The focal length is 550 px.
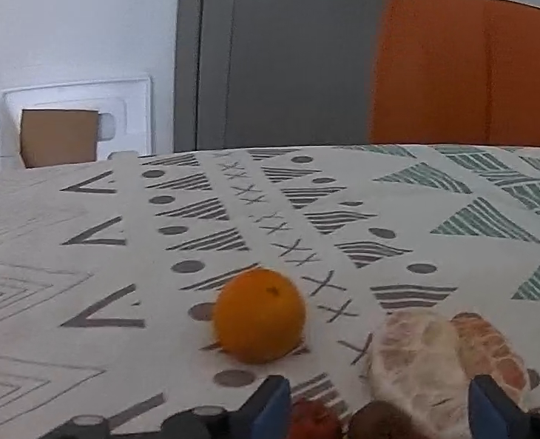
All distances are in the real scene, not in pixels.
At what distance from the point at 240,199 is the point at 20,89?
1369 mm

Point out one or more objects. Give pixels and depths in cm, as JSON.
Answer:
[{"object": "peeled pomelo", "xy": [433, 377], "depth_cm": 20.9}]

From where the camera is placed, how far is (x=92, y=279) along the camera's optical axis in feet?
0.96

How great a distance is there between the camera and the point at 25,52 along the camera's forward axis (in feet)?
4.76

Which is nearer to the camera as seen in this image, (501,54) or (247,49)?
(501,54)

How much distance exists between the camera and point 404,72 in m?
0.70

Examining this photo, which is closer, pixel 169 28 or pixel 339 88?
pixel 169 28

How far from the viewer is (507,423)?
98 millimetres

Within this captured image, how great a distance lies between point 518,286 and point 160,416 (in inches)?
8.30

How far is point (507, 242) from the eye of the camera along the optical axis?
1.121 feet

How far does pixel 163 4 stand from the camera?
1.50m

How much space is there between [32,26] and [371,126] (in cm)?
119.4

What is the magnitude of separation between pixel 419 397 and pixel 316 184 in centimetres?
23.8

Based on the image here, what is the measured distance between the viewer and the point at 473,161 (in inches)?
19.21

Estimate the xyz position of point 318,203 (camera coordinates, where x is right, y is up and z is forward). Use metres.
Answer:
(0.034, 0.011, 0.386)

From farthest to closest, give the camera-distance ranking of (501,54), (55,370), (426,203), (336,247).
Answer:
(501,54)
(426,203)
(336,247)
(55,370)

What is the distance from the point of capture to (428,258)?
1.047ft

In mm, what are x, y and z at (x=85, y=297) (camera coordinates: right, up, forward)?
(-98, -39, 278)
